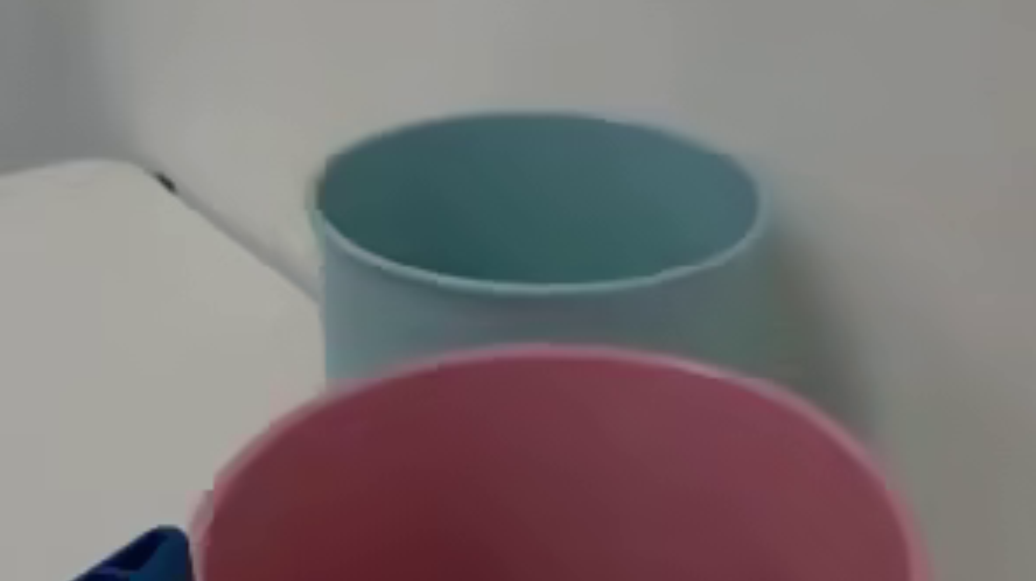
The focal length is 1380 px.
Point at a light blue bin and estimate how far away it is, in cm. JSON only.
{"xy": [446, 236], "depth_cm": 57.1}
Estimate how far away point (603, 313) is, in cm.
43.0
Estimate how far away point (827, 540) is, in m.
0.362
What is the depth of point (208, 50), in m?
0.901
